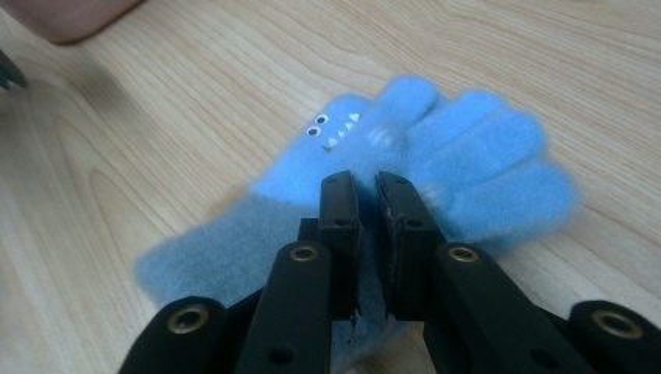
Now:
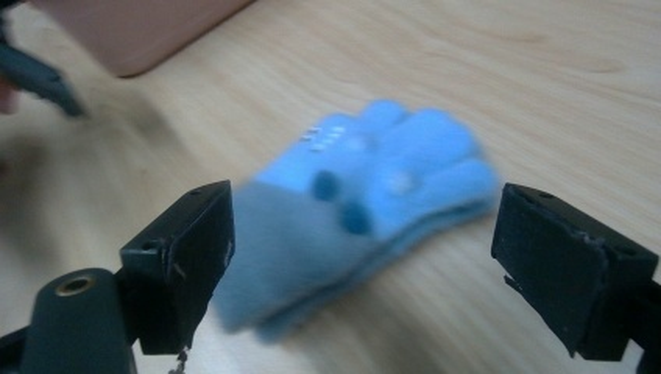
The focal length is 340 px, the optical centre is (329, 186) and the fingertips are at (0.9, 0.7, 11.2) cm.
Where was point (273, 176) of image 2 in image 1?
[277, 187]
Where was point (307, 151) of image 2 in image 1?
[316, 150]
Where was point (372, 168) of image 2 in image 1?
[404, 175]
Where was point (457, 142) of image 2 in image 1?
[512, 140]
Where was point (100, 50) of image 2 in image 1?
[22, 7]
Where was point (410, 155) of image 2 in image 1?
[452, 157]
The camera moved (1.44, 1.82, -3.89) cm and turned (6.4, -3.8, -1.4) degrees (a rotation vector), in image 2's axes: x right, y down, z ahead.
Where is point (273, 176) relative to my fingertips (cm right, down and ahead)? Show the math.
Match in image 1: (277, 187)
Lens distortion: small
With the camera's turn undone = (277, 187) rotated by (-6.4, 3.8, 1.4) degrees = (299, 224)
Parallax in y = 224 - 176 = 48 px
Pixels from centre = 224 - 186 = 38 px
Depth = (focal length * move down - pixels from centre * move ahead) / parallax = (340 * 1.82 - 38 * (-3.89)) / 48 = (618.8 - (-147.82)) / 48 = 766.62 / 48 = 16.0 cm
Right of the camera = (x - centre x) * depth / focal length = (273 - 329) * 16.0 / 340 = -2.6 cm
Down from the camera = (y - centre y) * depth / focal length = (176 - 186) * 16.0 / 340 = -0.5 cm
Offset = (right, down, depth) - fingertips = (-2.6, -0.5, 16.0) - (0.9, 0.7, 11.2) = (-3.5, -1.2, 4.8) cm
Between the fingers? no
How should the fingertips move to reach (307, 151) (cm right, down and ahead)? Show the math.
Match in image 1: (316, 150)
Lens distortion: small
With the camera's turn undone = (316, 150) rotated by (-6.4, 3.8, 1.4) degrees = (339, 188)
Parallax in y = 188 - 151 = 37 px
Pixels from centre = 188 - 186 = 2 px
Depth = (focal length * move down - pixels from centre * move ahead) / parallax = (340 * 1.82 - 2 * (-3.89)) / 37 = (618.8 - (-7.78)) / 37 = 626.58 / 37 = 16.9 cm
Right of the camera = (x - centre x) * depth / focal length = (307 - 329) * 16.9 / 340 = -1.1 cm
Down from the camera = (y - centre y) * depth / focal length = (151 - 186) * 16.9 / 340 = -1.7 cm
Offset = (right, down, depth) - fingertips = (-1.1, -1.7, 16.9) - (0.9, 0.7, 11.2) = (-2.0, -2.4, 5.7) cm
Between the fingers? no
